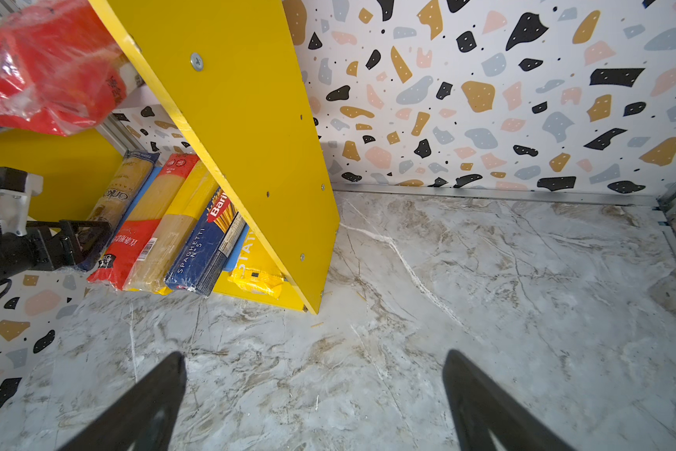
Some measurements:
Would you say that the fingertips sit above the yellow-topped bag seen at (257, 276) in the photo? No.
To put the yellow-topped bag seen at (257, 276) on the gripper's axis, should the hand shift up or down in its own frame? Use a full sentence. In the gripper's frame, pointing straight at the yellow-topped bag seen at (257, 276) requires the gripper to move down.
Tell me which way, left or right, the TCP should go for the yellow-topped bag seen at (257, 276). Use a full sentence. Compared with the jaws, the yellow-topped bag seen at (257, 276) is off to the left.
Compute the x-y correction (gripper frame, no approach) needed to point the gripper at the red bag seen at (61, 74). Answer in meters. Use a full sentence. In the gripper frame, pointing the fingers straight at the red bag seen at (61, 74) calls for a shift of 0.119 m left and 0.087 m up.
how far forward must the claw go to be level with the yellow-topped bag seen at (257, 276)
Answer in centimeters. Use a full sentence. Counting only the direction the gripper points, the yellow-topped bag seen at (257, 276) is ahead of the jaw tips by 21.2 cm.
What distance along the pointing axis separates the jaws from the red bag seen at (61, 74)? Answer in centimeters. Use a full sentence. Moving straight along its axis, the tool tip reaches the level of the red bag seen at (61, 74) after 7.9 cm.
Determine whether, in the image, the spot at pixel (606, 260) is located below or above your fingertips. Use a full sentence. In the image, the spot at pixel (606, 260) is above the fingertips.
